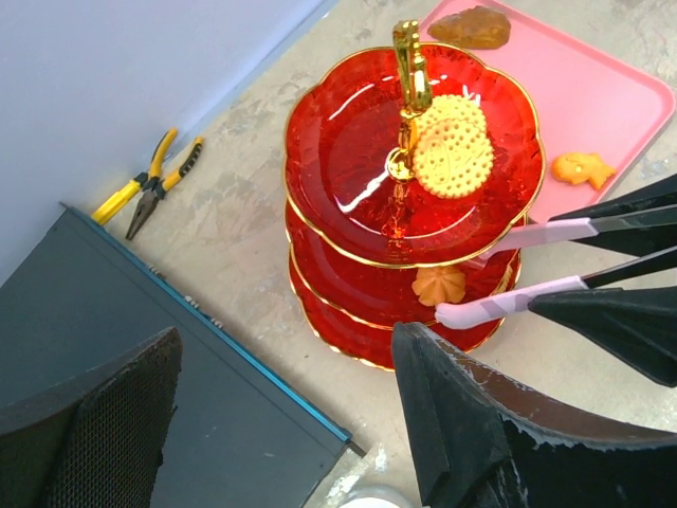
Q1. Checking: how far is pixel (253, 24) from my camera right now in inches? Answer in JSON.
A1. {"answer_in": 24.0}

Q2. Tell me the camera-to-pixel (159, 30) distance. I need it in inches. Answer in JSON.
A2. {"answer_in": 20.5}

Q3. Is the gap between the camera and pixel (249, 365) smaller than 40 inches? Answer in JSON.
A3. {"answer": true}

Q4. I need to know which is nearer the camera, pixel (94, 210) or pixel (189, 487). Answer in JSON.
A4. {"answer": "pixel (189, 487)"}

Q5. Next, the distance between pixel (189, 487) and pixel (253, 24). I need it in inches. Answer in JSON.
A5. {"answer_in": 22.3}

